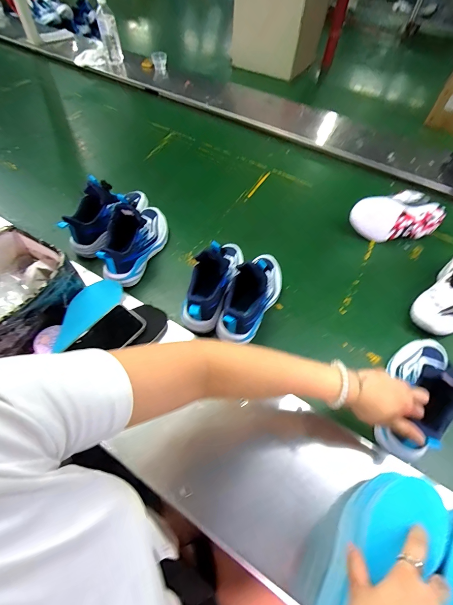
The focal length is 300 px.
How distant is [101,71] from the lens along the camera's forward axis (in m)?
1.313

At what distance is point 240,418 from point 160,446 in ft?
0.461

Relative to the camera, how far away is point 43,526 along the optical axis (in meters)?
0.192

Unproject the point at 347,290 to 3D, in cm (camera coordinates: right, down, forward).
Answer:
(28.0, -2.8, 69.8)

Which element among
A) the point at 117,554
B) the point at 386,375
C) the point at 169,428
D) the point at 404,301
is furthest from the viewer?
the point at 404,301

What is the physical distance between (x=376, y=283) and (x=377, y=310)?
0.242 ft

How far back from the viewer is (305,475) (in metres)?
0.463

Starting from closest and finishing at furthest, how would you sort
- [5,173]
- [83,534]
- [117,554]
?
[83,534] → [117,554] → [5,173]

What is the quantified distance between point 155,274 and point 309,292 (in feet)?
1.181

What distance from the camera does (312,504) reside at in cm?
44.7

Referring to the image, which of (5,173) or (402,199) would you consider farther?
(5,173)

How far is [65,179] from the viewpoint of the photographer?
1.042 m

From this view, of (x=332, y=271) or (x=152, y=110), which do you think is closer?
(x=332, y=271)

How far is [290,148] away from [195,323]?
72.4cm

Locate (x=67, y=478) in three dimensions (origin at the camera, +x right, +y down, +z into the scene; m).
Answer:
(-0.116, 0.128, 0.221)

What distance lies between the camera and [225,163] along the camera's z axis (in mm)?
985

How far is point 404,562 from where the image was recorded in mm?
287

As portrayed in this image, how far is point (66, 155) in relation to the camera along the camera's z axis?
104.8 cm

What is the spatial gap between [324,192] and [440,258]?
355 mm

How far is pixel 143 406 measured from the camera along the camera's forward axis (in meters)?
0.330

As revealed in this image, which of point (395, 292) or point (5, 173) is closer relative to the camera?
point (395, 292)

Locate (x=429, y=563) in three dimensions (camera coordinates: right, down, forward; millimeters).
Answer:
(201, 257, 298)

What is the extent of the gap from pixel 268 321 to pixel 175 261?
0.270m
